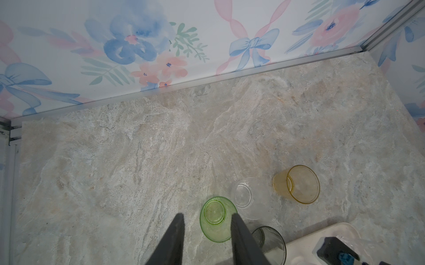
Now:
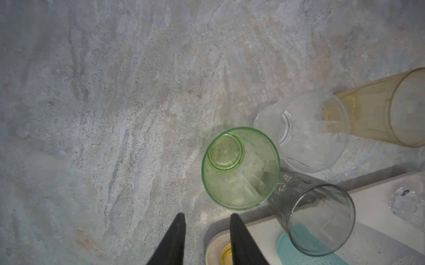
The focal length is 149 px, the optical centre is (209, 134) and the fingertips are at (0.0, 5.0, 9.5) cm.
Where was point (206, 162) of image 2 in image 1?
[203, 219]
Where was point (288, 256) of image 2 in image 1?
out of view
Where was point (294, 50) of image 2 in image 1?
[248, 152]
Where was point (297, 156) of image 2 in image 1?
[258, 212]
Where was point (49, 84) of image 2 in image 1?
[122, 176]
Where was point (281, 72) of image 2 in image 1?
[242, 163]
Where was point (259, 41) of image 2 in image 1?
[229, 149]
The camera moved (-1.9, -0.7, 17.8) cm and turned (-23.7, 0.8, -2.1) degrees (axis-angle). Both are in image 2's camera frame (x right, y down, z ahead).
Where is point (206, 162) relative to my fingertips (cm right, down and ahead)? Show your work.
Same point in image 1: (203, 219)
Lens distortion: small, but non-square pixels can throw off triangulation
Depth by eye ≈ 14.4 cm
Right of the camera ≈ -0.3 cm
Down from the camera ≈ 2.5 cm
From the fingertips = (right, down, depth) - fingertips = (-0.3, 2.5, 14.4) - (0.0, 5.0, 9.5) = (-0.3, -2.5, 4.9) cm
Between the fingers? no
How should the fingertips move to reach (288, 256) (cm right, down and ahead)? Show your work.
Same point in image 1: out of view, so can't triangulate
Depth by eye ≈ 20.6 cm
Right of the camera ≈ 10.9 cm
Down from the camera ≈ 15.7 cm
From the fingertips = (right, down, depth) - fingertips = (10.9, 15.7, 20.6) - (0.0, 5.0, 9.5) = (10.9, 10.7, 11.1) cm
Between the fingers? no
